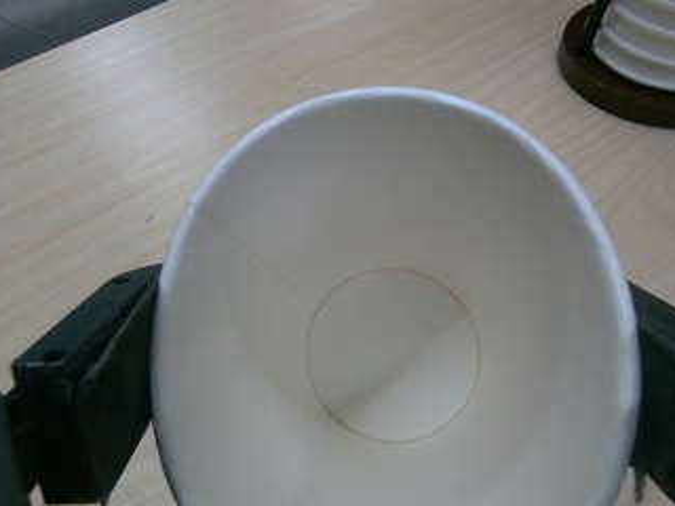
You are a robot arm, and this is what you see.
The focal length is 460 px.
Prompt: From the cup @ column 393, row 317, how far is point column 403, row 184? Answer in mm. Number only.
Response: 38

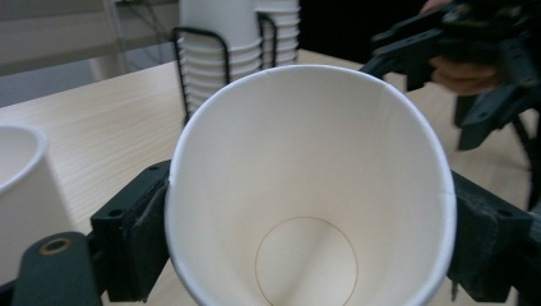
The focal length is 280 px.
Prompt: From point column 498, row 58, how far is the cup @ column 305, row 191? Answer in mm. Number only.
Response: 159

